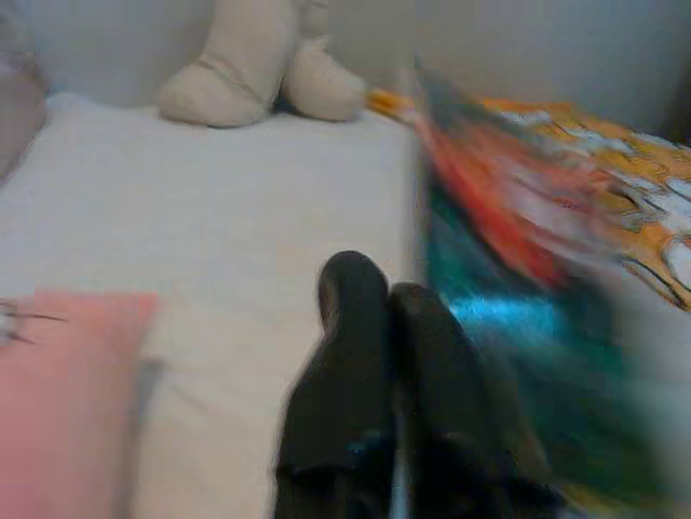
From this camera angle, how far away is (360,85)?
3.349ft

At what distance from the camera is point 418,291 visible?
0.293ft

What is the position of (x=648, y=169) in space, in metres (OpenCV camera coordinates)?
(0.615, -0.190, 0.899)

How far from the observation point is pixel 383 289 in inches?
3.59

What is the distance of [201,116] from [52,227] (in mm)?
412

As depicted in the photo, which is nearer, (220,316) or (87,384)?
(87,384)

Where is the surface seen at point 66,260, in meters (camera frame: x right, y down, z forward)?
(-0.320, -0.002, 0.500)

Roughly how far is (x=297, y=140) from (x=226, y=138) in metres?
0.139

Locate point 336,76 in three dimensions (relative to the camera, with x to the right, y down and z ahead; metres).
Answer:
(-0.027, -0.413, 0.983)

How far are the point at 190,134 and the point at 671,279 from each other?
82.8cm

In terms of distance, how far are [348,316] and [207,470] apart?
11.13 inches

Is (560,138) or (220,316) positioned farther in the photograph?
(560,138)

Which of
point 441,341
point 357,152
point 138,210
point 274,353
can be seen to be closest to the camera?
point 441,341

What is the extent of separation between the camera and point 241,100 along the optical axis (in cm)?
91.8

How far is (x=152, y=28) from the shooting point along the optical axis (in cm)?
93.2

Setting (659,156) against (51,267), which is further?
(659,156)

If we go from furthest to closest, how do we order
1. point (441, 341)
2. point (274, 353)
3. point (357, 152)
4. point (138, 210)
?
point (357, 152)
point (138, 210)
point (274, 353)
point (441, 341)

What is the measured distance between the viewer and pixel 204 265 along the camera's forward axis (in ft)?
1.682

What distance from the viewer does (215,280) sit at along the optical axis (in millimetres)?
490

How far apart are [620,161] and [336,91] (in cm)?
62.4

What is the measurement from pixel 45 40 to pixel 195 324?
822mm

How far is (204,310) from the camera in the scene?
1.462 ft

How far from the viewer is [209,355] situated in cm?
39.7
